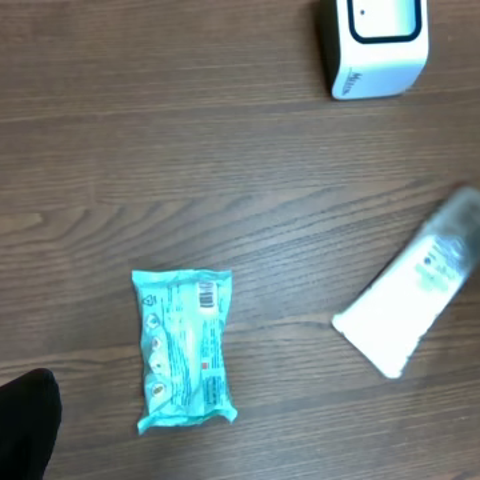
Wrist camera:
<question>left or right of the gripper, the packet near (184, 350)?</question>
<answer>Left.</answer>
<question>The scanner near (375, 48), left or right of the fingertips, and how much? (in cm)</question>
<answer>8.6 centimetres right.</answer>
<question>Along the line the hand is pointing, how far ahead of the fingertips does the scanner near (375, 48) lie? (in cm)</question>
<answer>Approx. 35.8 centimetres.</answer>
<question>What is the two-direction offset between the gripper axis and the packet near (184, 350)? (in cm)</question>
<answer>7.8 centimetres left, 16.3 centimetres down.</answer>
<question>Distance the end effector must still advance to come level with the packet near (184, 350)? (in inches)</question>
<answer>Approx. 8.2 inches.</answer>
